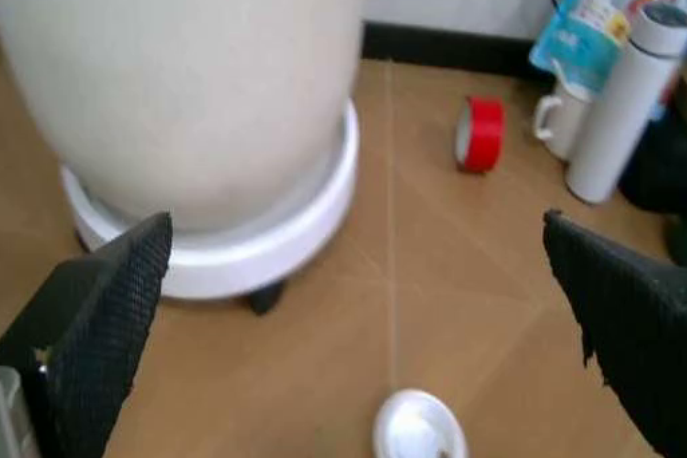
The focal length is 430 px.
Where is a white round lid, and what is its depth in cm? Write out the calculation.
Location: (419, 445)
Edges: (374, 447), (466, 447)
Apparent span = 466 − 374 = 92 px
Real span ≈ 9.7 cm
Depth = focal length × real span ÷ apparent span = 430 × 9.7 ÷ 92 = 45.3 cm
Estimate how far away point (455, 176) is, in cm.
70.3
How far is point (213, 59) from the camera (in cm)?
34.1
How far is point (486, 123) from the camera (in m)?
0.649
